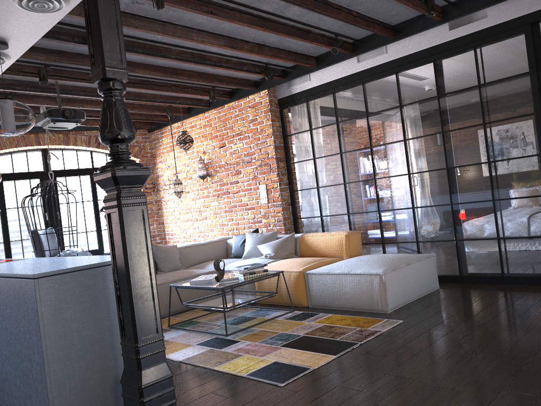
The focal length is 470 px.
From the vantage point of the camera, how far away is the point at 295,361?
3.00 meters

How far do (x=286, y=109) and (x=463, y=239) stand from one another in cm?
284

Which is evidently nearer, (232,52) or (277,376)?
(277,376)

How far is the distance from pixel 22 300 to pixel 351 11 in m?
3.60

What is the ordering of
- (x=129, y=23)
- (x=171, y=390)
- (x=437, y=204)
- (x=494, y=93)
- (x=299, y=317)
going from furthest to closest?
(x=437, y=204), (x=494, y=93), (x=299, y=317), (x=129, y=23), (x=171, y=390)

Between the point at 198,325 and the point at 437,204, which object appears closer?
the point at 198,325

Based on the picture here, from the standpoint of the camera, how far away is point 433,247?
16.5ft

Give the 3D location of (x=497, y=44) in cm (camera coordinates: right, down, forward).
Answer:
(214, -152, 441)

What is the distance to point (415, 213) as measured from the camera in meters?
5.13

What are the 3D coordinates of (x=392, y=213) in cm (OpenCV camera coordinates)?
(138, 9, 533)

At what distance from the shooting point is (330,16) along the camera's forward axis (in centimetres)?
409

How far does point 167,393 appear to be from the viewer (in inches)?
85.3

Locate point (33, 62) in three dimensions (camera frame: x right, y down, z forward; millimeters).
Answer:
(-2351, -1424, 4638)

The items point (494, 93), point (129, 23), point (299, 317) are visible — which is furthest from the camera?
point (494, 93)

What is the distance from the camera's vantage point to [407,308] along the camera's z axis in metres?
4.04

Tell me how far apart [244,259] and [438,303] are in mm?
2496

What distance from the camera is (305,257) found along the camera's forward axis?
5192mm

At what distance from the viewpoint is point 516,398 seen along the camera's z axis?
7.09ft

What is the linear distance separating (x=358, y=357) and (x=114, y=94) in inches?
83.2

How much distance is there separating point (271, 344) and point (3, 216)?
581 centimetres

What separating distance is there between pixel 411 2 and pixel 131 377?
12.1 feet

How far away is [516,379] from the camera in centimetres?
236

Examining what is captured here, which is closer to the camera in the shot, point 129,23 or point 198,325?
point 129,23
